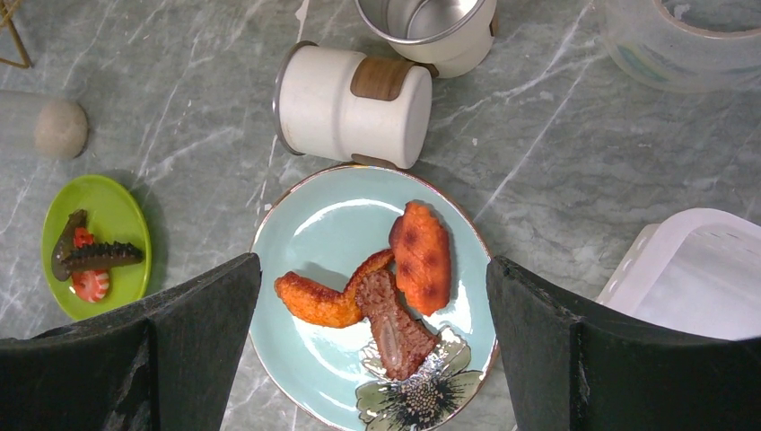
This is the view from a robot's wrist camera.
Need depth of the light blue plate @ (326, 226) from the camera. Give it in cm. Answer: about 30.1 cm
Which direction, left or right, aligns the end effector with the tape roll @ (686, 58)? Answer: right
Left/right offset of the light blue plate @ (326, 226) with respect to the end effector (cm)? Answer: 4.2 cm to the left
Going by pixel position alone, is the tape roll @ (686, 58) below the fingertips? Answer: no
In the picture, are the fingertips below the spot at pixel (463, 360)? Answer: no
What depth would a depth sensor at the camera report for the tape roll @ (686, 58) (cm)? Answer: about 19.6 cm
